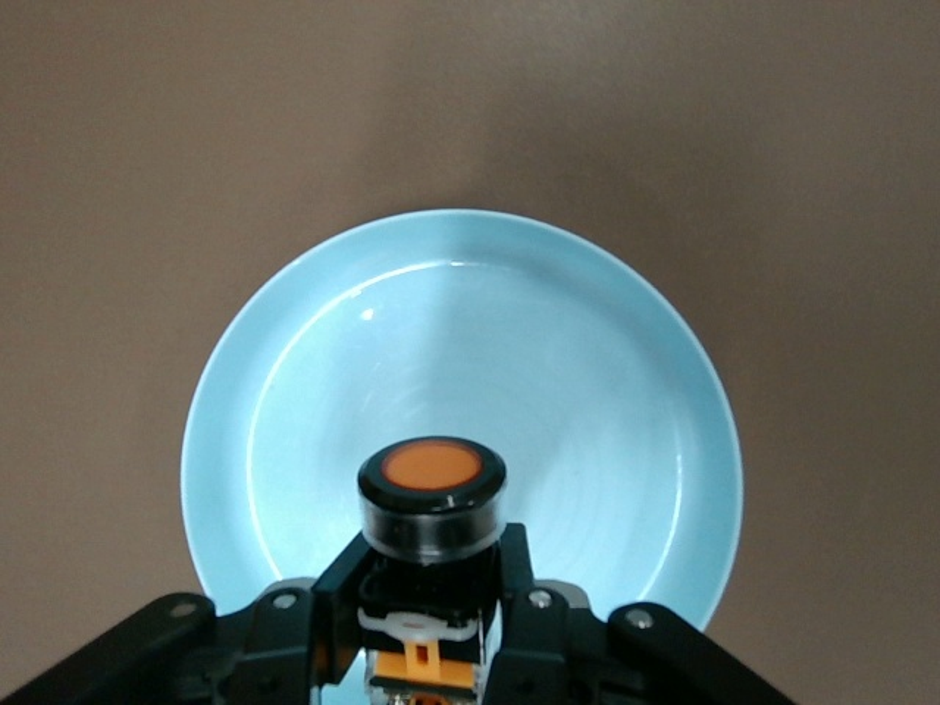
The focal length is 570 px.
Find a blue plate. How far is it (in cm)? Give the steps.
Position in the image: (491, 329)
Edge pixels: (193, 406), (733, 423)
Size in pixels = sqrt((733 - 193)**2 + (423 - 406)**2) = 540 px
True size ~ 17.7 cm
Depth = focal length * true size / size in pixels = 570 * 17.7 / 540 = 18.7 cm
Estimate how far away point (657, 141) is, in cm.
19.5
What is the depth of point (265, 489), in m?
0.20
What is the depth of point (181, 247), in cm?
20.6
